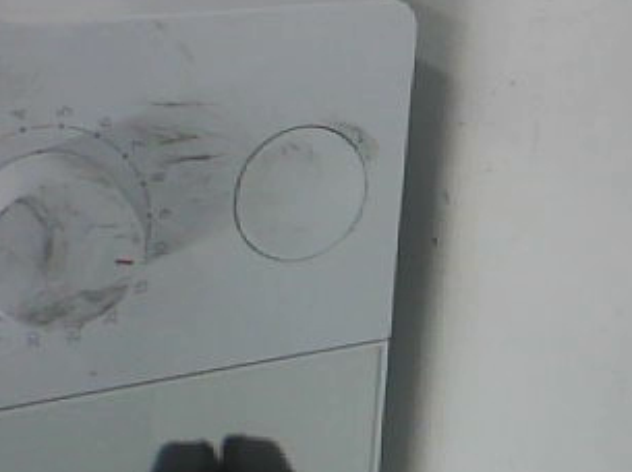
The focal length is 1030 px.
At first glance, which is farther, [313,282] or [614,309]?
[313,282]

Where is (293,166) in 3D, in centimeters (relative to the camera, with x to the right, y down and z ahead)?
(-0.6, -1.7, 25.1)

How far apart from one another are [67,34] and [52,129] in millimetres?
21

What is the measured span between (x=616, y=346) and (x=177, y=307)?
10.1 cm

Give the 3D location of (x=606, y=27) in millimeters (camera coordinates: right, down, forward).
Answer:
(58, -42, 218)

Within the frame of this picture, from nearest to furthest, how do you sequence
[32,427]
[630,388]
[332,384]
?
[630,388] < [32,427] < [332,384]

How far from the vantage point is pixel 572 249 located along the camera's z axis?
0.774ft

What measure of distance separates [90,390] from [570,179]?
124 mm

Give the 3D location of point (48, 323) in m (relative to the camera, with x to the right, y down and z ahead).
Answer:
(-0.058, 0.019, 0.221)

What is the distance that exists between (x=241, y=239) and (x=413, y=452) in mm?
103

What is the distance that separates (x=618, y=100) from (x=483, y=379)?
90 mm

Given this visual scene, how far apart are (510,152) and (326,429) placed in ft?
0.304

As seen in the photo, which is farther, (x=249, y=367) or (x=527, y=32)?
(x=249, y=367)

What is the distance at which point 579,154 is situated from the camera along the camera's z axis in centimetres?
23.0

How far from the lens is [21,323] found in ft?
0.716

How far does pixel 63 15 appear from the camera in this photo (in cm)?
22.1

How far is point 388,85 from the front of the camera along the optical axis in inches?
10.02

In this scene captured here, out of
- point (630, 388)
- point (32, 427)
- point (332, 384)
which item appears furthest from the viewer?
point (332, 384)

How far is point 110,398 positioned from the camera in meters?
0.255

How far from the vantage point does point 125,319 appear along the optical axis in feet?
0.816

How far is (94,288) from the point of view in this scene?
22.2 cm

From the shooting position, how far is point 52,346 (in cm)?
24.3
